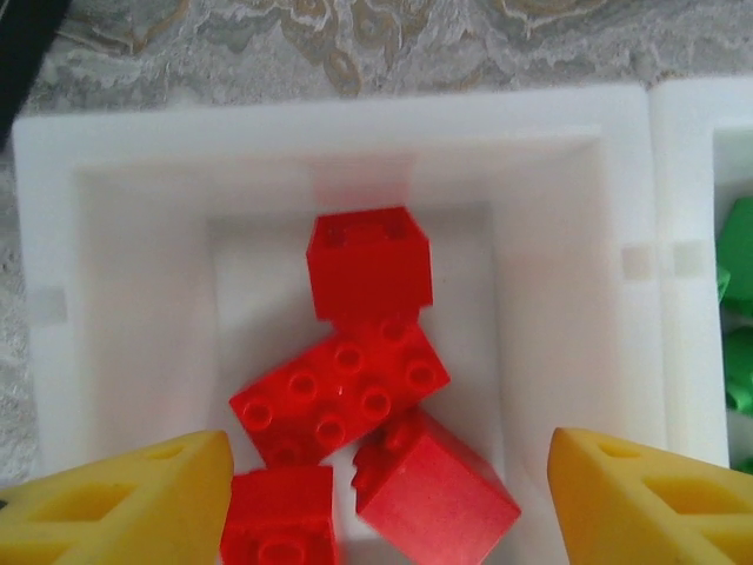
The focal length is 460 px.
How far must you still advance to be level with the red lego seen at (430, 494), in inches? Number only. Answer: 1.0
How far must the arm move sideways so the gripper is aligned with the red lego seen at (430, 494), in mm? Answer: right 12
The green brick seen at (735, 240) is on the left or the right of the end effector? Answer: right
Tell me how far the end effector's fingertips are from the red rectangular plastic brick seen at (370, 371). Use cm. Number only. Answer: 5.1
